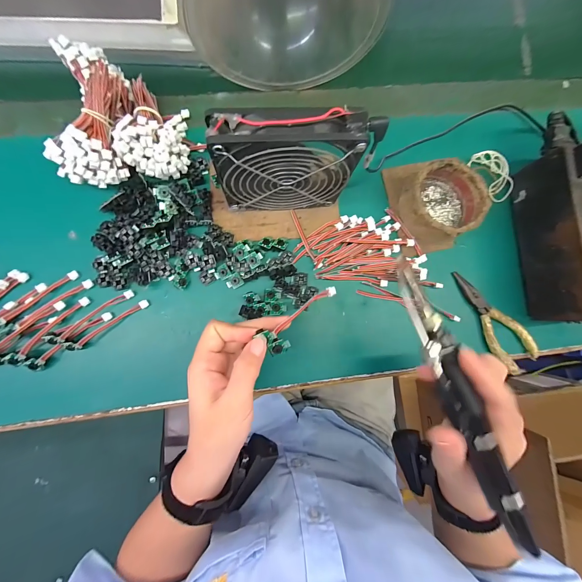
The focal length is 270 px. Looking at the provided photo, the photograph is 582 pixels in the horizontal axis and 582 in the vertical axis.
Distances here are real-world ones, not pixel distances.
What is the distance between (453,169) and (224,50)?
0.886 ft

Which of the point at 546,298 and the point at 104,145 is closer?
the point at 104,145

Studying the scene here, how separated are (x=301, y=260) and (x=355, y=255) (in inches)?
2.36

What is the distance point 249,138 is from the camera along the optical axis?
19.0 cm

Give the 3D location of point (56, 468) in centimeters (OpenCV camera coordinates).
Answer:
(-45.7, 34.6, 52.4)

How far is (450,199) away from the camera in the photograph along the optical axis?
32.5cm

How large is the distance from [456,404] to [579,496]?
2.344ft

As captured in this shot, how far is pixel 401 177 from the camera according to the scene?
1.057 feet

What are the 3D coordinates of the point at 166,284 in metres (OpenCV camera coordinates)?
(-0.135, -0.007, 0.290)

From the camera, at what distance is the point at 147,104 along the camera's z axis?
283 millimetres

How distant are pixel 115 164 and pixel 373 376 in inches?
13.73

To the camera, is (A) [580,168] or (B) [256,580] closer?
(B) [256,580]

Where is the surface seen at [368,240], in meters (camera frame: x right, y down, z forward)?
(0.088, -0.056, 0.302)

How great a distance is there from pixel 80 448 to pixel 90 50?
0.671m

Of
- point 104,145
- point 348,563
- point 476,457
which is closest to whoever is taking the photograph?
point 476,457

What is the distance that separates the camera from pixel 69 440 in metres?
0.543

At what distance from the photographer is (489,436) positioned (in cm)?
18.3

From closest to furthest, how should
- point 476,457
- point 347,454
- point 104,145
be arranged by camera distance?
point 476,457, point 104,145, point 347,454

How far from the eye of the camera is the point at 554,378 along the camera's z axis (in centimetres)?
67.0

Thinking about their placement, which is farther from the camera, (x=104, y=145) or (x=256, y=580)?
(x=104, y=145)

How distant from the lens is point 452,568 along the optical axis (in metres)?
0.224

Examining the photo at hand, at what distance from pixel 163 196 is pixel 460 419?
33.4cm

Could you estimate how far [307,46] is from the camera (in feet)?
0.932
